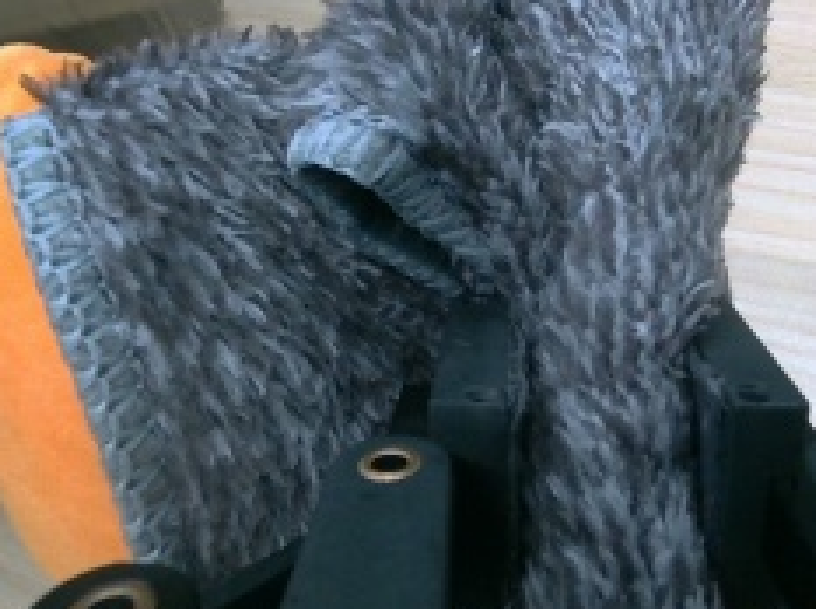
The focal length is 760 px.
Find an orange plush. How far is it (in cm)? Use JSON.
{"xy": [40, 453], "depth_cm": 10.4}
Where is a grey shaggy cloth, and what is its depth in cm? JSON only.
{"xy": [506, 110], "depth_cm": 9.5}
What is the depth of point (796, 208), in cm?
24.1
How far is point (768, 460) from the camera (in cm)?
7.4
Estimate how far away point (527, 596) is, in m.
0.077
